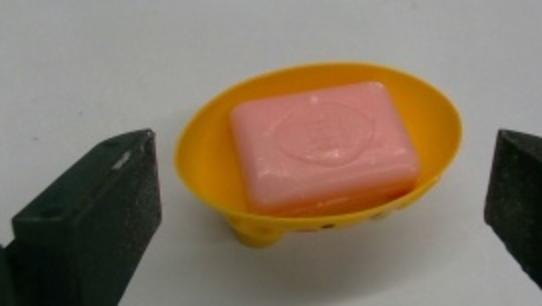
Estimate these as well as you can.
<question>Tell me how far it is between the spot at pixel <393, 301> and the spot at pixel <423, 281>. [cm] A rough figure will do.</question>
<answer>Approx. 2 centimeters.</answer>
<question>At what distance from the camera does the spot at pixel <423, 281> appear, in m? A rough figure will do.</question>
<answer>Approx. 0.22 meters.</answer>
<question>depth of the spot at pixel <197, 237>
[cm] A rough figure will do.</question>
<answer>Approx. 22 centimeters.</answer>
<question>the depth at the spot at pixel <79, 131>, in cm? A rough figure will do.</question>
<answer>Approx. 24 centimeters.</answer>
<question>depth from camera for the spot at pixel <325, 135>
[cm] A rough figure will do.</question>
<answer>Approx. 19 centimeters.</answer>
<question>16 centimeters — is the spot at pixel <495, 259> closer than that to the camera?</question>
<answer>No.</answer>
